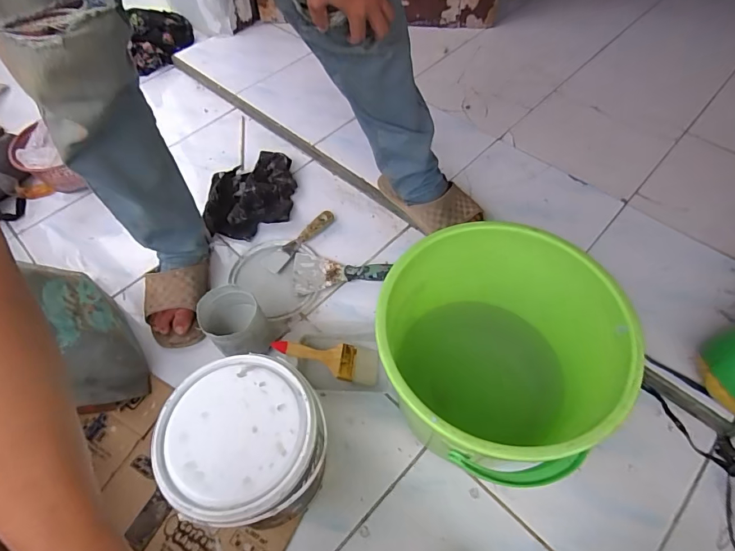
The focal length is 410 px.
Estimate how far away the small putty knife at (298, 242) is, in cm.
83.5
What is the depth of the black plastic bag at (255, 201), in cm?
90.1
